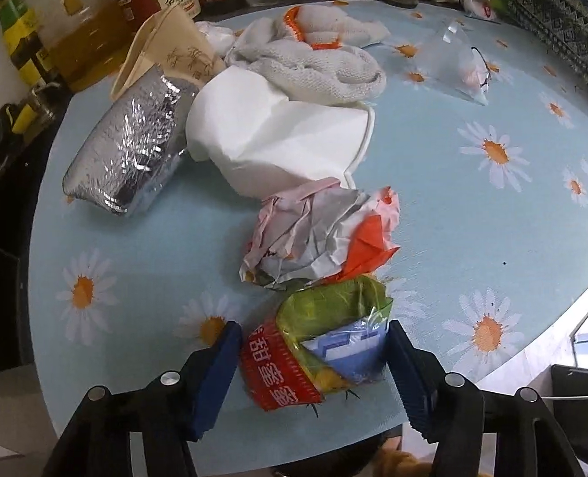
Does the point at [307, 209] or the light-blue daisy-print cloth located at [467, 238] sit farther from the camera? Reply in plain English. The light-blue daisy-print cloth located at [467, 238] is further away.
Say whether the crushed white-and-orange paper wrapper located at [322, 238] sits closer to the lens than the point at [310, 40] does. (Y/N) Y.
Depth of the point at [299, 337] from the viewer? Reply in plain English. About 3.9 inches from the camera.
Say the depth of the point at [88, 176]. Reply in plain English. About 4.1 inches from the camera.
